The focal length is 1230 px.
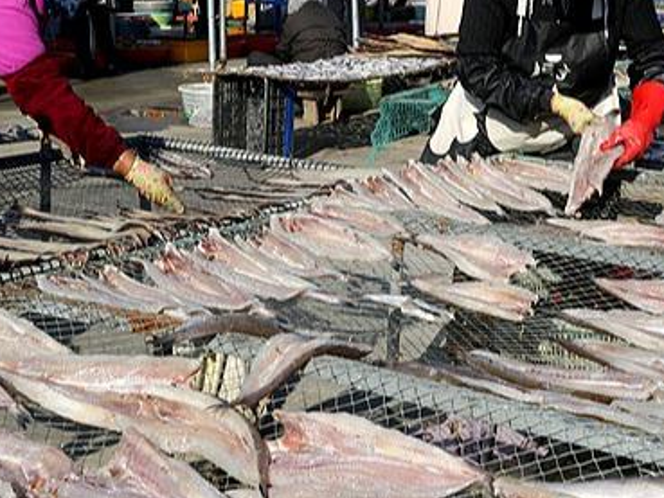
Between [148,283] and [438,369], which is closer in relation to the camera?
[438,369]

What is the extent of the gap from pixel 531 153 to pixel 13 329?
9.30ft

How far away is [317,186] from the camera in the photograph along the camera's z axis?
482 centimetres

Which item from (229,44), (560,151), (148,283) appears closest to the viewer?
(148,283)

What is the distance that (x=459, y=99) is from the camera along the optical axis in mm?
5431

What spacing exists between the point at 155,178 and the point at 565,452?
2.27m

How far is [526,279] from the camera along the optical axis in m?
3.76

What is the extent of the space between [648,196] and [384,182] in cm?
106

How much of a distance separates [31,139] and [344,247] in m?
3.04

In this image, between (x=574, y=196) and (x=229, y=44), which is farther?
(x=229, y=44)

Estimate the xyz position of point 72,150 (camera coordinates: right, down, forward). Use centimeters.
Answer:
(-97, -37, 469)

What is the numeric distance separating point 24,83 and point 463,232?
1.67 metres

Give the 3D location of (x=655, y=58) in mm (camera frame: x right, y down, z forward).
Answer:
(1367, -805, 5092)

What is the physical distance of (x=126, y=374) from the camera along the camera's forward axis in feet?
9.34

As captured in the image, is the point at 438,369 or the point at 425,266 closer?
the point at 438,369

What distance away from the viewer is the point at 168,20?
69.5ft

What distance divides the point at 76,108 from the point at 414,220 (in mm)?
1284

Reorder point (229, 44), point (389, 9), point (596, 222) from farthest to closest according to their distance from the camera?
point (389, 9) → point (229, 44) → point (596, 222)

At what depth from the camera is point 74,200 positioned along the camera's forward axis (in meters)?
5.42

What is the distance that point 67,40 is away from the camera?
17.7m

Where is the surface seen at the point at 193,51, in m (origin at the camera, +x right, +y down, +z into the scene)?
(-2.04, -2.93, 18.34)

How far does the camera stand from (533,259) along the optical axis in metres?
3.85

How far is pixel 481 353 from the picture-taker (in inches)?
119
